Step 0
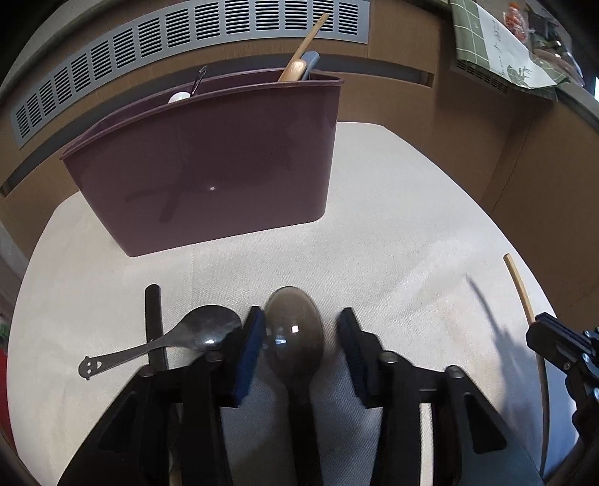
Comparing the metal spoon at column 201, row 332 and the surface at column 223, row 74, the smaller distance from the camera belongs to the metal spoon at column 201, row 332.
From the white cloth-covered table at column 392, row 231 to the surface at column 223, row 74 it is 28.7 cm.
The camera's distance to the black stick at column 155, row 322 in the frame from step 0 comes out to 12.4 cm.
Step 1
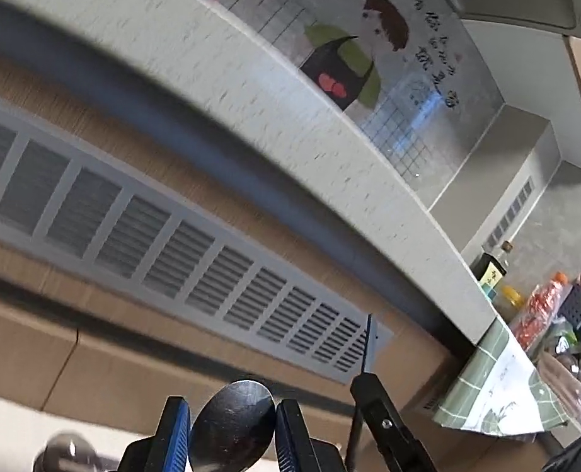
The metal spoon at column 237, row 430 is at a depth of 10.5 cm.
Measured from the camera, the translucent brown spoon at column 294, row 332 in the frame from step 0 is 10.4 cm away.
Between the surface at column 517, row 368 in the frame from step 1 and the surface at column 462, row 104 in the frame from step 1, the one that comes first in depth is the surface at column 517, row 368 in the frame from step 1.
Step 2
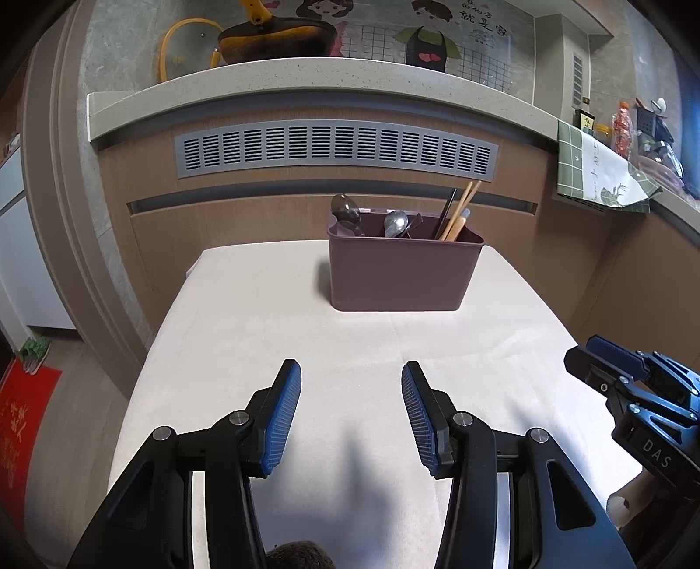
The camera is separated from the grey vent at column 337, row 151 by 39.9 cm.
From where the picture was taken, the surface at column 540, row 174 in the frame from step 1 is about 107.6 cm away.
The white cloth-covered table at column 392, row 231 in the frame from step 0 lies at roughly 17.3 cm from the camera.
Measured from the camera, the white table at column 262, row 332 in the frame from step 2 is 30.3 cm away.
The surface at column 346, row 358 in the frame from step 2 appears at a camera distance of 28.1 cm.
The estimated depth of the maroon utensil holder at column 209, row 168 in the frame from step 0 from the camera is 12.1 cm.
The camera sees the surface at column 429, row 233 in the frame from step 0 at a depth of 17.2 cm.
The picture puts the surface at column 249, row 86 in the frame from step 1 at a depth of 20.9 cm.
